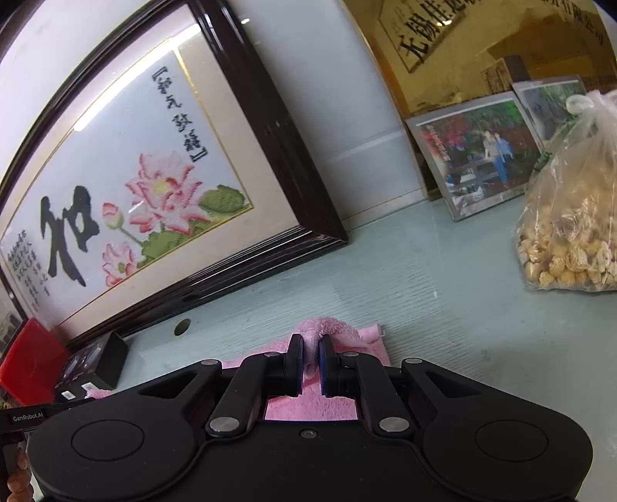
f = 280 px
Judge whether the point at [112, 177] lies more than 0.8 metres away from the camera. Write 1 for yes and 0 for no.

0

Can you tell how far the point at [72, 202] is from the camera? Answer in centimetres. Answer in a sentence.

The point at [72, 202] sits 36.2 centimetres from the camera.

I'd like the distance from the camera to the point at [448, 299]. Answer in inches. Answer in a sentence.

The camera sees the point at [448, 299] at a depth of 9.5 inches.

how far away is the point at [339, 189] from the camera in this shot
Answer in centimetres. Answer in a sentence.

Relative to the camera, the point at [339, 189] sits at a depth of 41.6 centimetres.

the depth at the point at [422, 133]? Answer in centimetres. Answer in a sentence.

The range from the camera to the point at [422, 133] is 30.8 centimetres.

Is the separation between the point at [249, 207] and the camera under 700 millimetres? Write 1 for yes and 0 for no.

1

